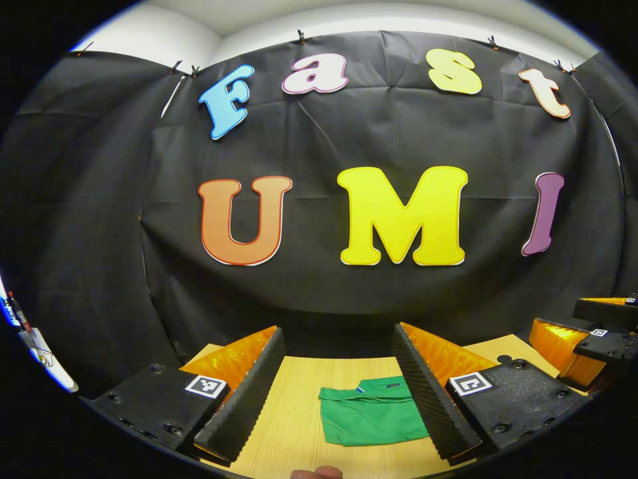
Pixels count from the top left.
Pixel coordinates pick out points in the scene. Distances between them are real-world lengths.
Length of the straight line joining the spot at (218, 378) and the spot at (421, 389)? Answer in a sentence.
Taking depth into account, the spot at (218, 378) and the spot at (421, 389) are 3.8 inches apart.

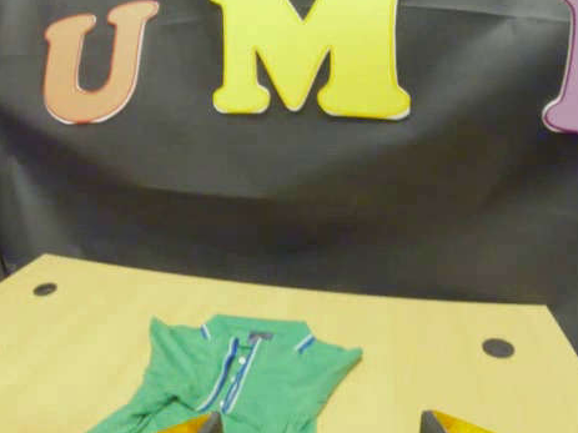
Length of the straight line joining the spot at (452, 139) and the spot at (261, 256)? Answer in a sentence.
Taking depth into account, the spot at (452, 139) and the spot at (261, 256) are 16.7 inches apart.

